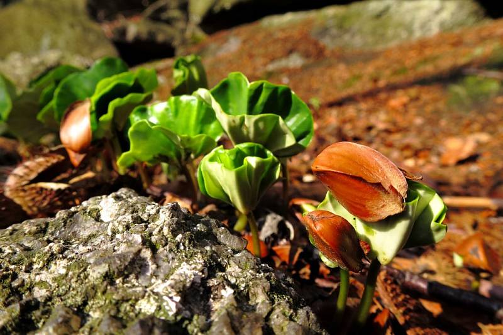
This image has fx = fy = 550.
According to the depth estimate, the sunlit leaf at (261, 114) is 11.6 centimeters from the camera.
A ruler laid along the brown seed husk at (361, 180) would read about 1.5 centimeters.
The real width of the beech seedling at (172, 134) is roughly 2.3 centimeters.
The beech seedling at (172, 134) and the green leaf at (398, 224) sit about 4.9 centimeters from each other.
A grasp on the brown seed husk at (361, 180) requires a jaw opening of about 1.0 centimeters.
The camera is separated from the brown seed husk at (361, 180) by 8.3 centimeters.
